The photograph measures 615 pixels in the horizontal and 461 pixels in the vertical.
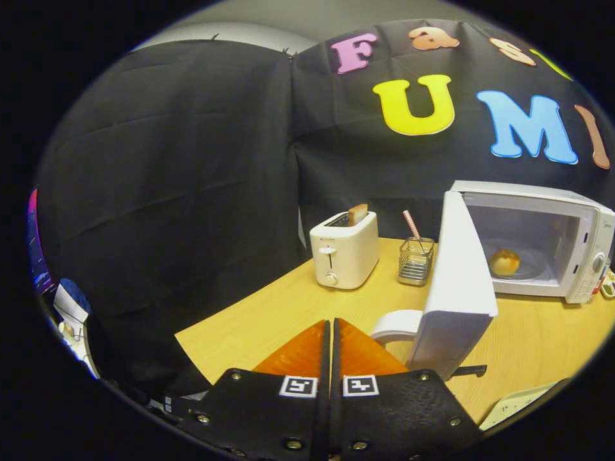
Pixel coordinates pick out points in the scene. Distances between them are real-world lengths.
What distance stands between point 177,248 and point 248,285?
13.99 inches

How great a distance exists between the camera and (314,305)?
424 millimetres

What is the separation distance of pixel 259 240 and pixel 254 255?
0.075 meters

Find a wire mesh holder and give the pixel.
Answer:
(416, 261)

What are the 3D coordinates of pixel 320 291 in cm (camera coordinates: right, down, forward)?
(2.9, 16.6, 48.3)

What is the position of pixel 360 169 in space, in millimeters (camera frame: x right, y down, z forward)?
(210, -287, 799)

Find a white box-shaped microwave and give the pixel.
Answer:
[560, 250]

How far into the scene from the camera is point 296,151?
0.967 metres

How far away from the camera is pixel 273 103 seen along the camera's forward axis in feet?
2.637

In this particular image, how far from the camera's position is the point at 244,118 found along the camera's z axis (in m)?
0.731

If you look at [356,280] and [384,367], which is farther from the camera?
[356,280]

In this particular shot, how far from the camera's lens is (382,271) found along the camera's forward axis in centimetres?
52.6

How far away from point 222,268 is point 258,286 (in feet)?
0.670

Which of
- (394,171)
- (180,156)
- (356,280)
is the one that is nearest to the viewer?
(356,280)

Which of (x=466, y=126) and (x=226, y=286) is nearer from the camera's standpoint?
(x=466, y=126)

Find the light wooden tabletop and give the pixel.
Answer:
(534, 340)

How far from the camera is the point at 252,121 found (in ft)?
2.494

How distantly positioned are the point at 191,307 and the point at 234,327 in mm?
435

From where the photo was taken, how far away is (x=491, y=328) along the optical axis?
0.683 ft

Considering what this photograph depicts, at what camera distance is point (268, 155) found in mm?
850

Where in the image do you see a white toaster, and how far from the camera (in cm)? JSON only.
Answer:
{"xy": [344, 250], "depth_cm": 43.4}
